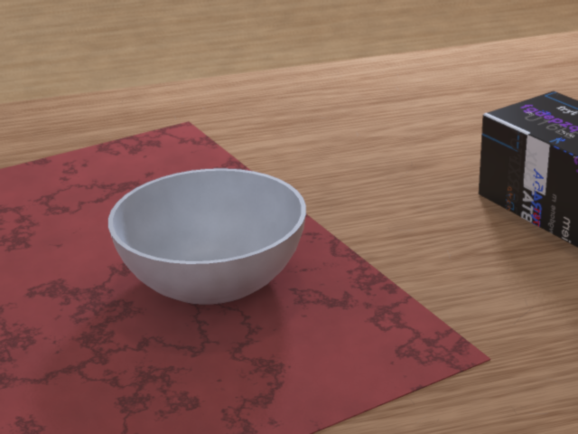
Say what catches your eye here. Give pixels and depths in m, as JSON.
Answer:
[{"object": "bowl", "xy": [208, 231], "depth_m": 0.742}]

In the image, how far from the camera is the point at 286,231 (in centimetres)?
71.0

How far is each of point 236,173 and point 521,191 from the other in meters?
0.21

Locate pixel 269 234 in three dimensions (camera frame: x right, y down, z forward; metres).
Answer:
(-0.014, 0.012, 0.725)

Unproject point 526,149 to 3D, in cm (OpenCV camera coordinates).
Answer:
(17.0, -4.8, 74.4)

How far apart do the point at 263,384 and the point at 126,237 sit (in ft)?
0.52

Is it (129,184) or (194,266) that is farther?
(129,184)

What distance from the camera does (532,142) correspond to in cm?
73.7

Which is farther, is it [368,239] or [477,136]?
[477,136]

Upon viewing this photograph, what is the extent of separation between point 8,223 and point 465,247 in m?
0.34

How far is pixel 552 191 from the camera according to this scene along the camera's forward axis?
0.73 meters

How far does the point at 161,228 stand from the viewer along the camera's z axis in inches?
28.76

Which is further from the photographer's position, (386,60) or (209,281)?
(386,60)

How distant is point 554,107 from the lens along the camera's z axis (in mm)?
778

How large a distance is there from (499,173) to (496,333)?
0.558 feet

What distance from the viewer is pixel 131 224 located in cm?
71.0

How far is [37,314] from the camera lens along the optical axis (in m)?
0.68

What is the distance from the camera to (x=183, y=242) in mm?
735
